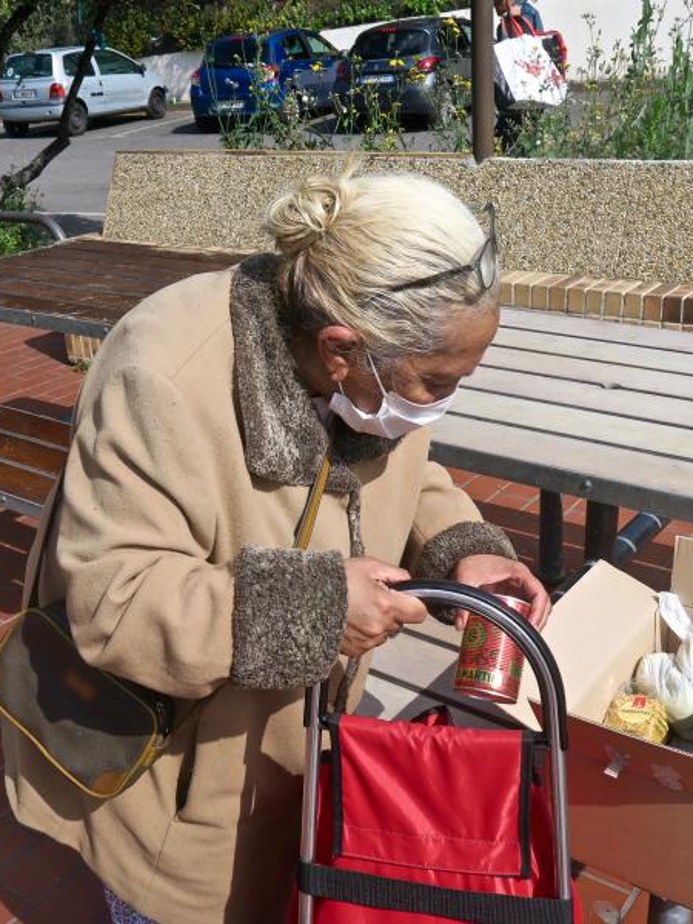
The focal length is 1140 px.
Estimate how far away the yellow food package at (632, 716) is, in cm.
205.3
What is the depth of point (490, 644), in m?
1.713
